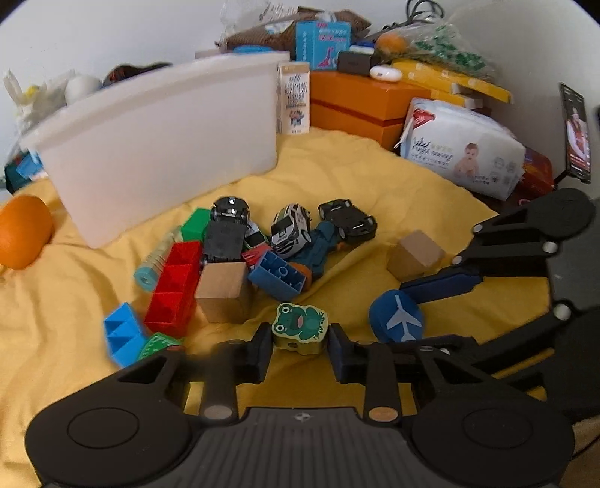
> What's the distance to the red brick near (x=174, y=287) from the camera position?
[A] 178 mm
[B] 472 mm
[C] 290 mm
A
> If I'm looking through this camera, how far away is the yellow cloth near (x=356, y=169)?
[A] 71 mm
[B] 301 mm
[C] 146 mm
B
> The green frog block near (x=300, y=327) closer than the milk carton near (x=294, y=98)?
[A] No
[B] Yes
B
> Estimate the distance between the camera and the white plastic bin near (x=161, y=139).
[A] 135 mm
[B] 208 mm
B
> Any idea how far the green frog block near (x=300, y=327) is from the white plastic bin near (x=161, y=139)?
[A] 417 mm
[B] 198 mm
B
